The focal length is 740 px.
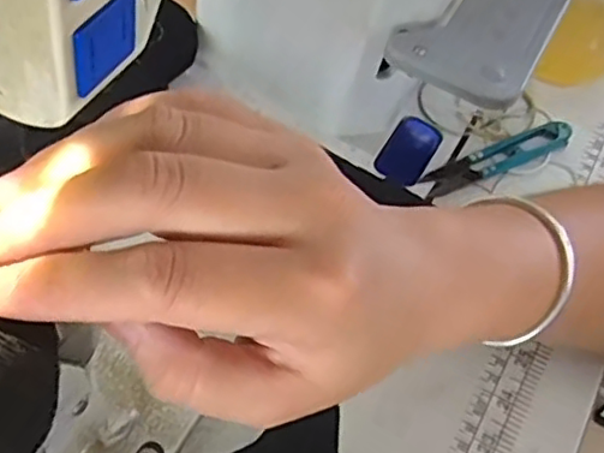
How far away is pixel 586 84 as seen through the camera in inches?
20.38

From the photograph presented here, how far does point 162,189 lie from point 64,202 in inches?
0.90

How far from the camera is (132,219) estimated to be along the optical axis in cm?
16.1

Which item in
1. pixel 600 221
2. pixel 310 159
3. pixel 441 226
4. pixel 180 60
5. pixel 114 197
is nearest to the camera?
pixel 114 197

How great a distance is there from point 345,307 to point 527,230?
135 millimetres

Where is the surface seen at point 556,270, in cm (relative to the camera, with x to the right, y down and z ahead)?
(9.4, 1.6, 27.9)

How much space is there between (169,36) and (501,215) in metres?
0.238

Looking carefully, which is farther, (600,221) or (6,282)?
(600,221)

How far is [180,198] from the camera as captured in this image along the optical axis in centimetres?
16.2

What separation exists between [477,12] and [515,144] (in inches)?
4.31

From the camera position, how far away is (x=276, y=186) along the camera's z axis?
0.176m

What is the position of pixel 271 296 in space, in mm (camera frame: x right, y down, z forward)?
(-7, 15, 166)

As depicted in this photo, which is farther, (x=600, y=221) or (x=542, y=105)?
(x=542, y=105)

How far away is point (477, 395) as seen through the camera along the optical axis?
372mm

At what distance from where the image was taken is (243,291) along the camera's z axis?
0.537 ft

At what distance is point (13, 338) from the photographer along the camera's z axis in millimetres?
170

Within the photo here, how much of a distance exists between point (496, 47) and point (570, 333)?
0.475 feet

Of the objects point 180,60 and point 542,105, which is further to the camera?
point 542,105

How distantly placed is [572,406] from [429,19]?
20.4 cm

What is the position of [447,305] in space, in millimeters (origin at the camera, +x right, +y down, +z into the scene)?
(46, 25, 237)

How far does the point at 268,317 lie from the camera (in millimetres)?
168

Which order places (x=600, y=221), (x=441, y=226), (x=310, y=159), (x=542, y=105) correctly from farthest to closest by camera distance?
(x=542, y=105)
(x=600, y=221)
(x=441, y=226)
(x=310, y=159)

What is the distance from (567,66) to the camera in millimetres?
520
